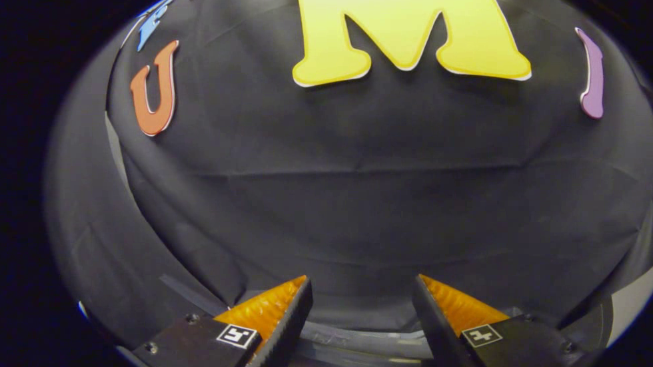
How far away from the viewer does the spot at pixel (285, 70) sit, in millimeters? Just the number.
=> 310
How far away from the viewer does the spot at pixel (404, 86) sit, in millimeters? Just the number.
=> 273
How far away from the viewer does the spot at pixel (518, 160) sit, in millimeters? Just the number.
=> 259
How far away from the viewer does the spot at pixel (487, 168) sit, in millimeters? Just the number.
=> 290
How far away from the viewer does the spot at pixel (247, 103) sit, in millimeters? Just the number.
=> 364
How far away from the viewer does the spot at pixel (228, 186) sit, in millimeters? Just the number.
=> 495
